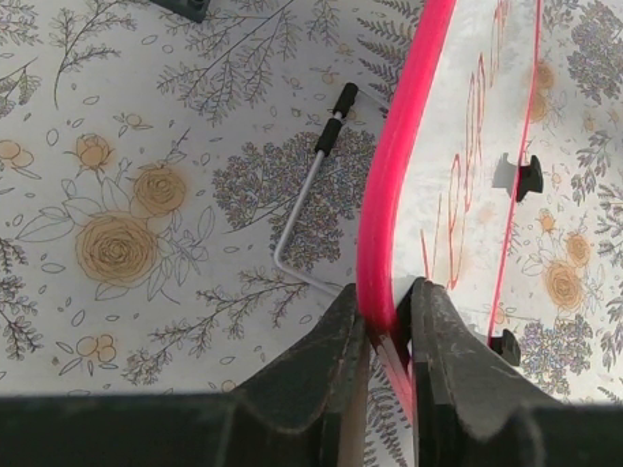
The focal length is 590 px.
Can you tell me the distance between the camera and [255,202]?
0.364 meters

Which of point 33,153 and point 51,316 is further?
point 33,153

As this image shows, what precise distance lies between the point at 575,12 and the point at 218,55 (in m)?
0.408

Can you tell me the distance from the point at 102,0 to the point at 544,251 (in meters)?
0.355

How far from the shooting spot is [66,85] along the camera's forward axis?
341 millimetres

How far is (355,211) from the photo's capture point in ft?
1.281

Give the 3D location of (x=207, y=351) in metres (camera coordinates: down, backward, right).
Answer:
(0.063, -0.325, -0.053)

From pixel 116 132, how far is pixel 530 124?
0.337 m

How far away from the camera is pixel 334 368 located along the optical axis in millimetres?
89

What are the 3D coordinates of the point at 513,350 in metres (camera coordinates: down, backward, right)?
(0.076, -0.363, 0.130)

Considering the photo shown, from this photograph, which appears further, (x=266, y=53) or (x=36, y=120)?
(x=266, y=53)

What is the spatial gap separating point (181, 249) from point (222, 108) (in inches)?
3.78

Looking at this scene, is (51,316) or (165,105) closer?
(51,316)

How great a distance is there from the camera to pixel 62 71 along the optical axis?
34.3 centimetres

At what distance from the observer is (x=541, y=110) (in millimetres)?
506

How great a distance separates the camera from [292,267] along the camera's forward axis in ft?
1.178

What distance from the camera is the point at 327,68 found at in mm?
420

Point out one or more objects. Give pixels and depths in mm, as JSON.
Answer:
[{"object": "metal rod", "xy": [304, 191], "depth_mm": 376}]
